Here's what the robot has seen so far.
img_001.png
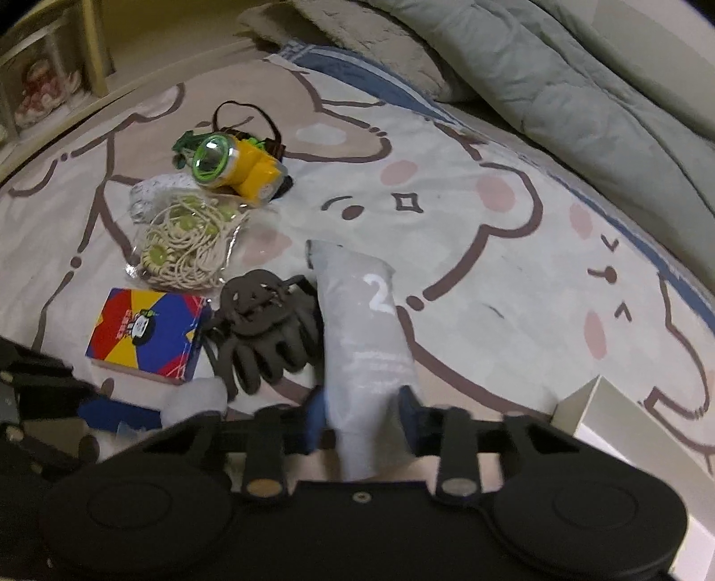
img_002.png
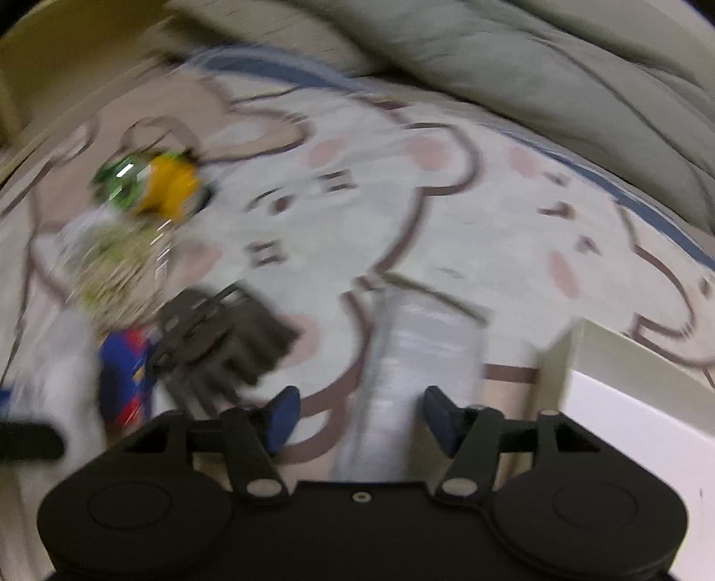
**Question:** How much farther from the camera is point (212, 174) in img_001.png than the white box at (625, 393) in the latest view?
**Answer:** 2.2 inches

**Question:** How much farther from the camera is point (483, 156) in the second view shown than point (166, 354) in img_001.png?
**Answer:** 4.5 inches

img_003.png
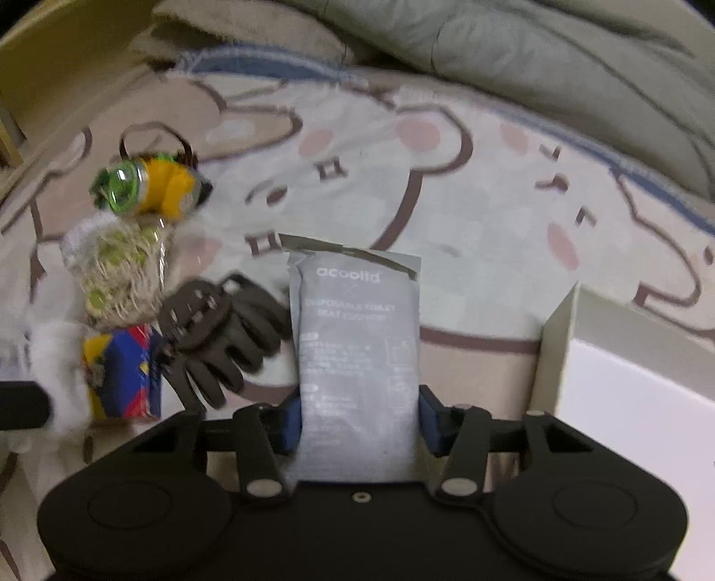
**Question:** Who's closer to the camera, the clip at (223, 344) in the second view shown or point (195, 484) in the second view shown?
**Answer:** point (195, 484) in the second view shown

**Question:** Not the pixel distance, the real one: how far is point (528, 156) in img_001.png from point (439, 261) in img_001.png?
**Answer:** 12.4 inches

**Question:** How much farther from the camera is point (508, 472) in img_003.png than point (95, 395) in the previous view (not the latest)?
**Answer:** 1.7 inches

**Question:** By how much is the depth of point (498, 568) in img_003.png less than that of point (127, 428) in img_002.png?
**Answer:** 4.2 inches

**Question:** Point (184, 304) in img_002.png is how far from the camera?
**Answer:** 6.3 inches

